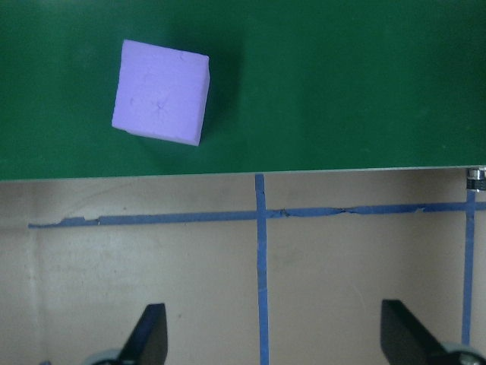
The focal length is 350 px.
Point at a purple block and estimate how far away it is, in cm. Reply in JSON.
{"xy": [164, 81], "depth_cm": 25.3}
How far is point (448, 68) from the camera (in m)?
0.312
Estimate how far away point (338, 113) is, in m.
0.311
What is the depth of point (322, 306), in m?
0.405
